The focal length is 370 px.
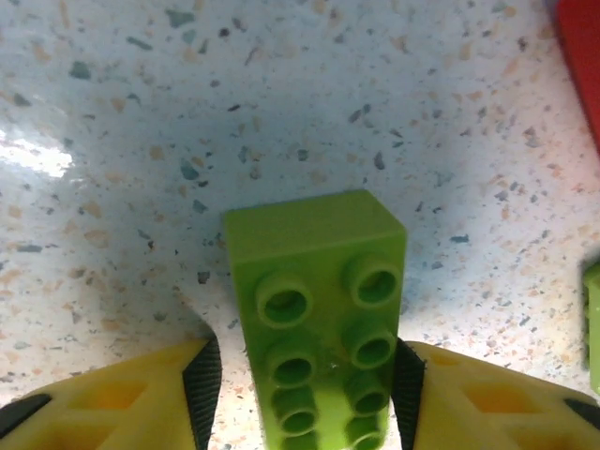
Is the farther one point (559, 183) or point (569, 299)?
point (569, 299)

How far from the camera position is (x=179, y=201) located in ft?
0.23

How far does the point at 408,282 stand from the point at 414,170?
0.03 meters

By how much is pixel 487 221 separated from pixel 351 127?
47 mm

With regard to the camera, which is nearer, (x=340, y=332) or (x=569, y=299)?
(x=340, y=332)

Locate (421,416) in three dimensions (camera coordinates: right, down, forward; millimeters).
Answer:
(24, 38, 71)

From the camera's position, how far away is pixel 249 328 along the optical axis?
0.217ft

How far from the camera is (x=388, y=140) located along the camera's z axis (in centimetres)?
7.6

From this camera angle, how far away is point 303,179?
2.97 inches

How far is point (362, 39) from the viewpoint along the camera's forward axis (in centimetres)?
6.5

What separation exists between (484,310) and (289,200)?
2.92 inches

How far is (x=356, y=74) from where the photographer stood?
0.07 m

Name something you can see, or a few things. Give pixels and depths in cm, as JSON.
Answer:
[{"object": "green brick", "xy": [314, 262], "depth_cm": 6.2}]

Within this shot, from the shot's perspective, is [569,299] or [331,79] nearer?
[331,79]

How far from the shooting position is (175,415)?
0.06m

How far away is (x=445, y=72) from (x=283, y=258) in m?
0.05

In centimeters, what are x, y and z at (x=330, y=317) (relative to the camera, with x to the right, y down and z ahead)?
(0.6, 1.8, 6.9)

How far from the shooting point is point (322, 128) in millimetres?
71
